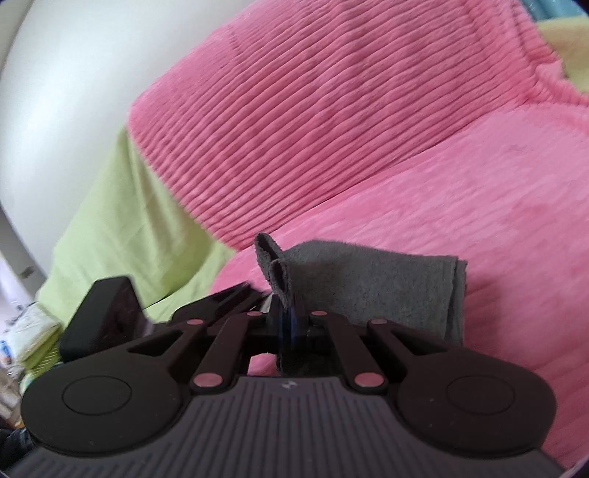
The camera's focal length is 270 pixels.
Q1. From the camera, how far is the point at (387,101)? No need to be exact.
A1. 41 cm

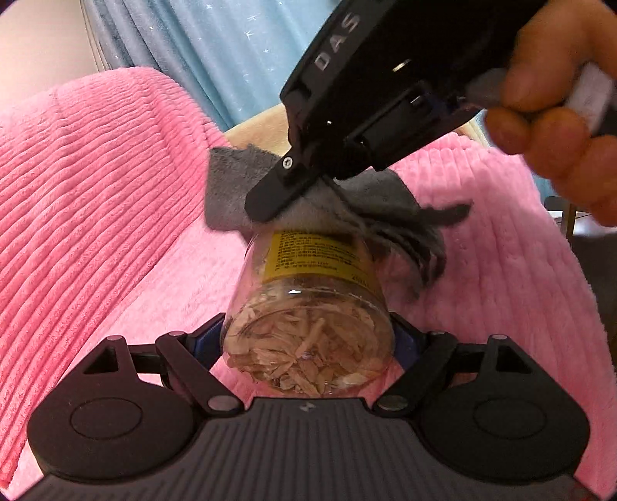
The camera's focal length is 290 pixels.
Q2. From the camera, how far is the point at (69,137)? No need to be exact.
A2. 38 cm

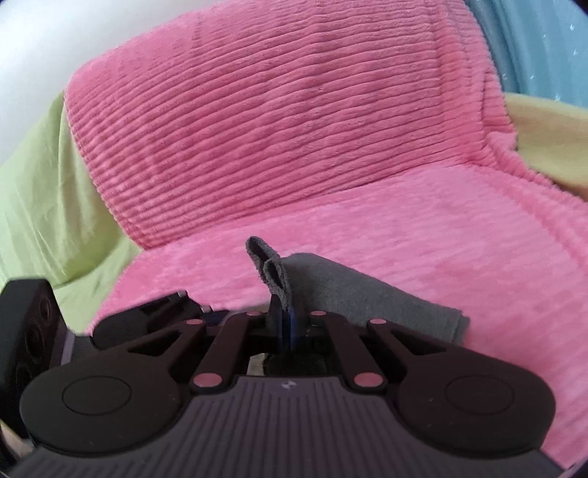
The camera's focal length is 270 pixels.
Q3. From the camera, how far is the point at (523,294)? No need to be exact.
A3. 19 cm

